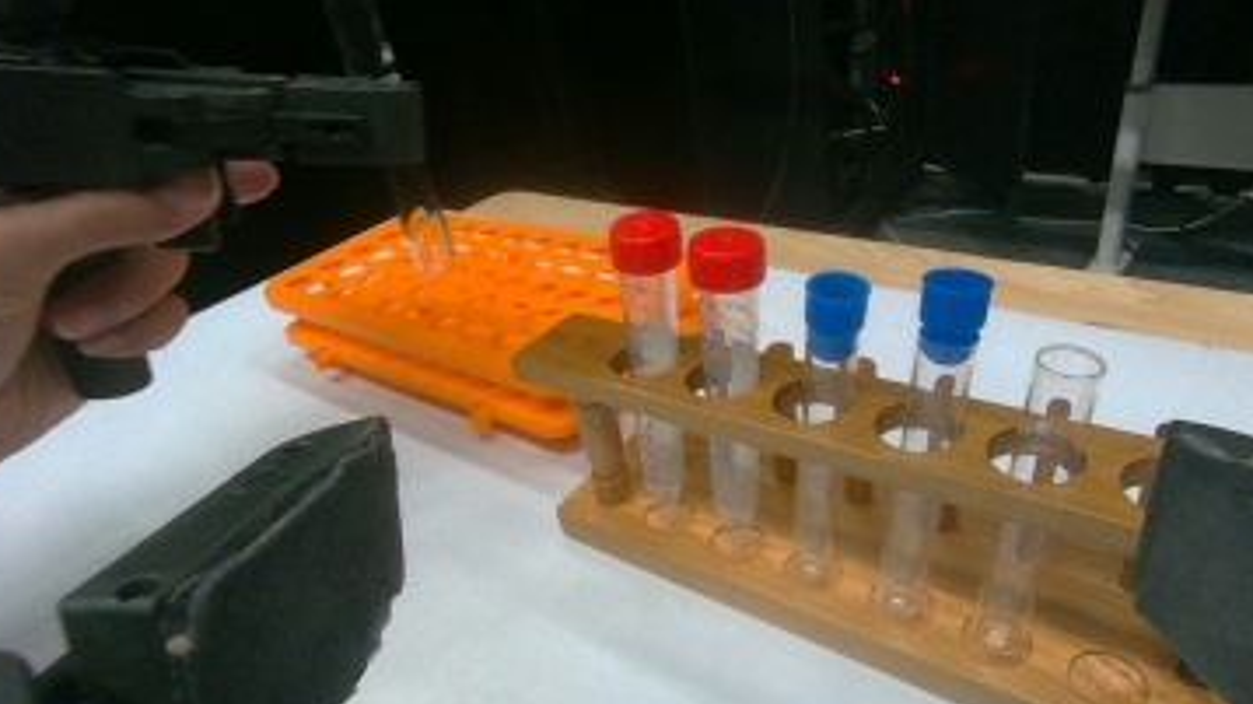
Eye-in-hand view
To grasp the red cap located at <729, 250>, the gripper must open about 1.9 centimeters.
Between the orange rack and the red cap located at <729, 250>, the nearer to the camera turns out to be the red cap.
